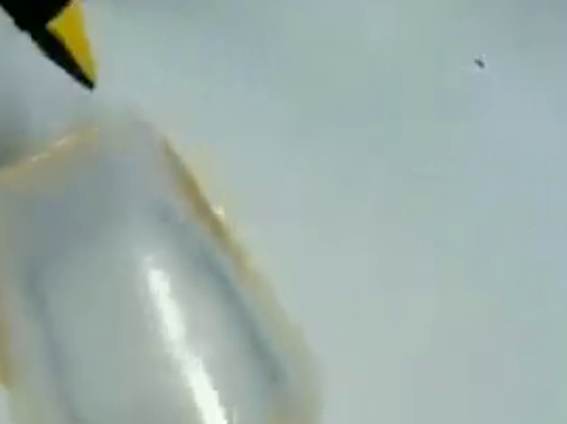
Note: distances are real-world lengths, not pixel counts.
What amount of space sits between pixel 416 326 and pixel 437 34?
32.1 centimetres

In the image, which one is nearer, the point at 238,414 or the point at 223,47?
the point at 238,414

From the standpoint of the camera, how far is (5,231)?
26.2 centimetres

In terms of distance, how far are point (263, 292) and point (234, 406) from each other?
0.213ft

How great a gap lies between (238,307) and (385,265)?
89 millimetres

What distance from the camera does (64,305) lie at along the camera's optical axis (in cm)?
23.2

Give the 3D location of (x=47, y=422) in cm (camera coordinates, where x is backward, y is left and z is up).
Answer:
(-19.0, 12.2, -11.0)

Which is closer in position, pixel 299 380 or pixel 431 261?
pixel 299 380

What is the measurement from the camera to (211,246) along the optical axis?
0.259 m

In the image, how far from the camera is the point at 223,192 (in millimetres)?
283

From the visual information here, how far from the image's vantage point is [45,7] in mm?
191

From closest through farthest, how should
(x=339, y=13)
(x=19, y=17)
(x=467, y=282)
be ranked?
(x=19, y=17), (x=467, y=282), (x=339, y=13)

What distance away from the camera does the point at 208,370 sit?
215 mm

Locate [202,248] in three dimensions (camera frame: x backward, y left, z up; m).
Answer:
(-0.258, 0.047, -0.021)

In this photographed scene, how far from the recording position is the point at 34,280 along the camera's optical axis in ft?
0.791

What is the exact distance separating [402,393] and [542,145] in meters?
0.248

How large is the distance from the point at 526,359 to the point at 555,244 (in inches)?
3.66

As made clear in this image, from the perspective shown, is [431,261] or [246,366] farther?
[431,261]

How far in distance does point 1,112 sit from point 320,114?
0.281m

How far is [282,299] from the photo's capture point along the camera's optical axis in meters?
0.240

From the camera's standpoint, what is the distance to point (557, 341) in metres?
0.228

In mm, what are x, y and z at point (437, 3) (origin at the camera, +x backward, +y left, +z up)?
(-469, -191, 250)

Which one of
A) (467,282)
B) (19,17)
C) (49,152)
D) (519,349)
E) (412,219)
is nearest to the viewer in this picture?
(19,17)
